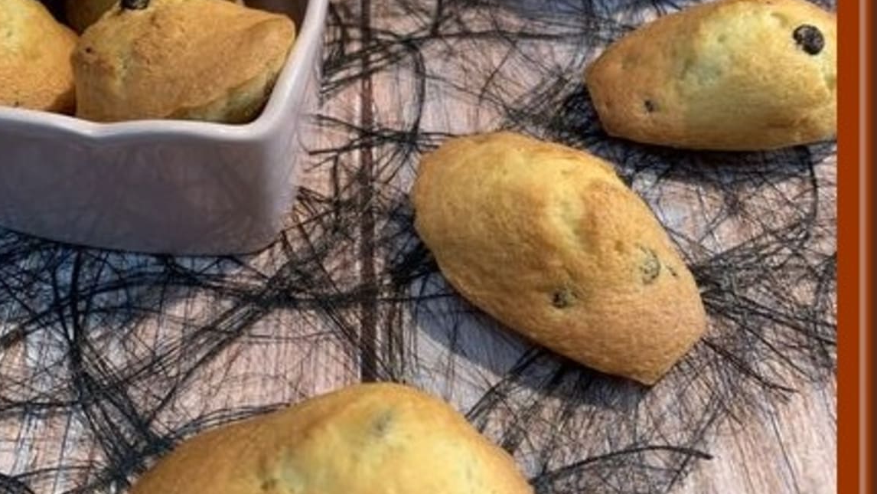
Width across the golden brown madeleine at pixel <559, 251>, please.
A gripper closing on the golden brown madeleine at pixel <559, 251> needs an opening of about 1.6 inches.
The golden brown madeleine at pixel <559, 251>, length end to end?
The span of the golden brown madeleine at pixel <559, 251> along its longest direction is 2.8 inches.
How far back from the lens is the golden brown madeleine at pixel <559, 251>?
Relative to the camera, the golden brown madeleine at pixel <559, 251> sits at a depth of 16.3 inches.
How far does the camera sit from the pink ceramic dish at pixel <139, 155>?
From the viewpoint of this photo, the pink ceramic dish at pixel <139, 155> is 16.5 inches away.
